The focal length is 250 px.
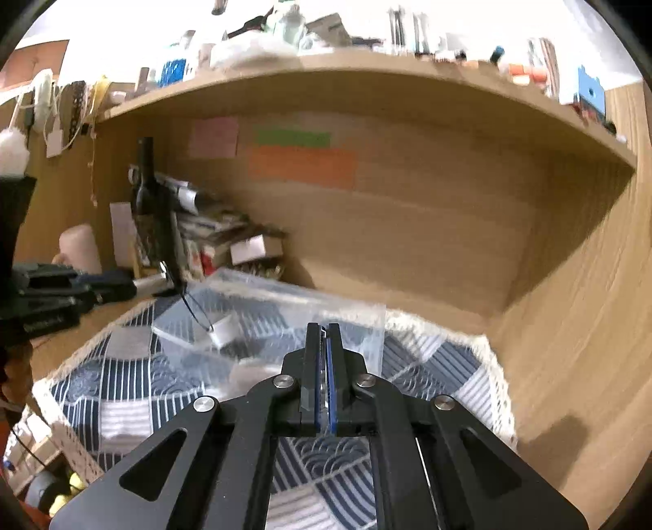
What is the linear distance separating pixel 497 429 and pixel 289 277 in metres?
0.449

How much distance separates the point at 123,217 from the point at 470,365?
2.220 feet

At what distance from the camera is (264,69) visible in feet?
0.519

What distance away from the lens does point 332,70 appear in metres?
0.148

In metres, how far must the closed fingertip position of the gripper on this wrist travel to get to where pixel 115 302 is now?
0.168

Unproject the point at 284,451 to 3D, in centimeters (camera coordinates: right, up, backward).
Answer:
(-3.5, -18.2, -20.5)

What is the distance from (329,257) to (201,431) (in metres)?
0.410

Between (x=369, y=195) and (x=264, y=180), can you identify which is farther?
(x=264, y=180)

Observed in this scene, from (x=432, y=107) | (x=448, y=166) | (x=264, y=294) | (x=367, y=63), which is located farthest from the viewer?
(x=264, y=294)

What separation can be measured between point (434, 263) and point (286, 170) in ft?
0.981

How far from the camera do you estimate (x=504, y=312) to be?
0.349 m

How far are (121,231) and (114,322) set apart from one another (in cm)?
20.1

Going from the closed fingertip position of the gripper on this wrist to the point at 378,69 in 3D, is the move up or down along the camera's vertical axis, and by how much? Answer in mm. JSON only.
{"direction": "up", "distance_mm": 182}

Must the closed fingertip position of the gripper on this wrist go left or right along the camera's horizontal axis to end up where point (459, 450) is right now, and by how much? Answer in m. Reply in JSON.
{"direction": "right", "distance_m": 0.036}

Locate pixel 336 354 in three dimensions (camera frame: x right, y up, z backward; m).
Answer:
(0.007, -0.034, -0.098)

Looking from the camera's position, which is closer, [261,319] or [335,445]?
[335,445]

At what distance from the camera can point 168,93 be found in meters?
0.195

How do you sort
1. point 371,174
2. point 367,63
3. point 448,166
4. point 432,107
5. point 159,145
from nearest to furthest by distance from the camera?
1. point 367,63
2. point 432,107
3. point 448,166
4. point 371,174
5. point 159,145

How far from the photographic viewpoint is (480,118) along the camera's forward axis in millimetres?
193

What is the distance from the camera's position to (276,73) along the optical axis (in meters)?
0.160

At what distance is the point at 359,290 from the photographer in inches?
18.04

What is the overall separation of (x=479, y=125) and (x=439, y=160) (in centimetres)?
10.0

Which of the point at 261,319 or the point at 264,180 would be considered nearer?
the point at 261,319

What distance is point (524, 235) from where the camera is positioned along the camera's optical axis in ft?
0.999

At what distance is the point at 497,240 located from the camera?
329mm

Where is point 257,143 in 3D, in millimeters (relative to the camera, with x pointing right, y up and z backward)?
(-114, 233, -413)

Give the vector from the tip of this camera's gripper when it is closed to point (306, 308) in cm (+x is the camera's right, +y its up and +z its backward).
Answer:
(-2.3, -2.7, -28.1)
